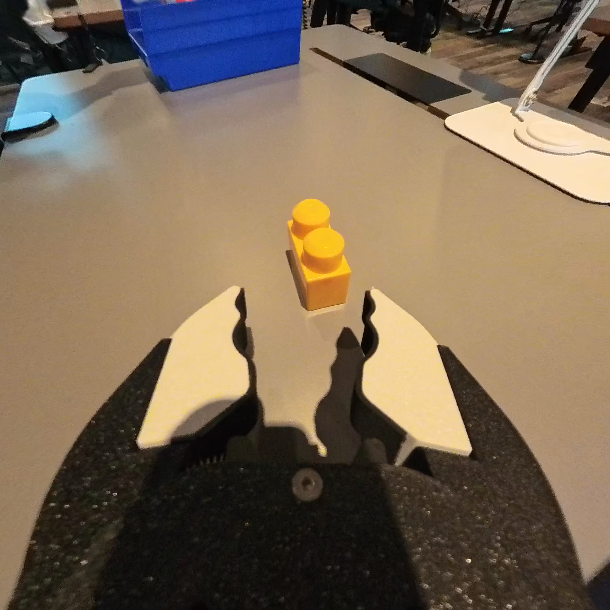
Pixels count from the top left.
the yellow two-stud block located at (x=325, y=274) z-depth ... 0.172m
the grey table located at (x=165, y=198) or the surface at (x=466, y=297) in front ... the surface at (x=466, y=297)
farther from camera (the surface at (x=466, y=102) vs the black strip located at (x=406, y=77)) ... the black strip located at (x=406, y=77)
